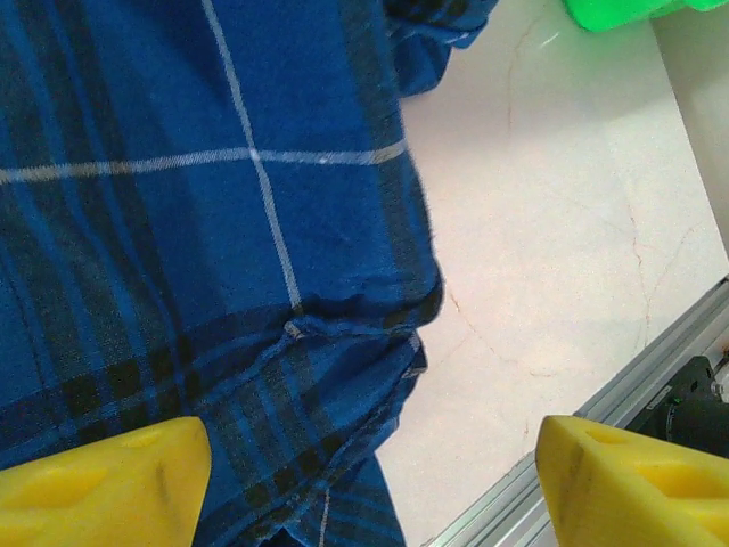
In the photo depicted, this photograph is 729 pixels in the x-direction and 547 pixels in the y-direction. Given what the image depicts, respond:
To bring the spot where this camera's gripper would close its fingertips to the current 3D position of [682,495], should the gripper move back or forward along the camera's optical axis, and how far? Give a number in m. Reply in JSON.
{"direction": "back", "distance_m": 0.023}

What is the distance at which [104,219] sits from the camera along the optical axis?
0.104m

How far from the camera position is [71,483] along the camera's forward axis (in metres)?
0.072

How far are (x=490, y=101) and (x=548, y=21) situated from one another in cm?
13.6

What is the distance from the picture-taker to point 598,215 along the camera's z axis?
0.396 m

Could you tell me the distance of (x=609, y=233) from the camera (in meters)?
0.402

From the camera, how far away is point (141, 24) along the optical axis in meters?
0.106

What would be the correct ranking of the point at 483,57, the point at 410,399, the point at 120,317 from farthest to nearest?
the point at 483,57 > the point at 410,399 > the point at 120,317

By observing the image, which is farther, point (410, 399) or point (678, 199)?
point (678, 199)

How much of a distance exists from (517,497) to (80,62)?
1.036 ft

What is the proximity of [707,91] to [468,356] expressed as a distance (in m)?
0.514

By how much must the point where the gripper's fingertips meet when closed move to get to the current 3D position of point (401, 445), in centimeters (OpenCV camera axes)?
(1.9, 6.2, 15.8)

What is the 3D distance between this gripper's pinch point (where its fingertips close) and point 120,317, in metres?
0.065

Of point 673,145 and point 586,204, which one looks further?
point 673,145

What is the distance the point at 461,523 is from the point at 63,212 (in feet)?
0.864

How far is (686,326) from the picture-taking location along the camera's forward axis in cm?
44.8

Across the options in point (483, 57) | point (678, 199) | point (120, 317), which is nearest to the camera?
point (120, 317)

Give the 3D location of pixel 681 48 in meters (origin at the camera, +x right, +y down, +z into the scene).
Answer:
(0.387, -0.274, 0.543)

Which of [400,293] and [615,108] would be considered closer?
[400,293]

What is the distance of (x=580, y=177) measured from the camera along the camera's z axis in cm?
39.0

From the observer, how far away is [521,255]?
331 millimetres

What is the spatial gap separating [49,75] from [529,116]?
346 millimetres

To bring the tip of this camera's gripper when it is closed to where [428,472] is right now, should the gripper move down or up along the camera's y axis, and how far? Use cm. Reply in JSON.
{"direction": "down", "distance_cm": 8.1}

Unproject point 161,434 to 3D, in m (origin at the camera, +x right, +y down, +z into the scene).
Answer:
(-0.038, 0.030, 0.082)

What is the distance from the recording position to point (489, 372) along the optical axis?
296 mm

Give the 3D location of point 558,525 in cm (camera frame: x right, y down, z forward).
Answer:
(3.7, 4.9, 8.6)
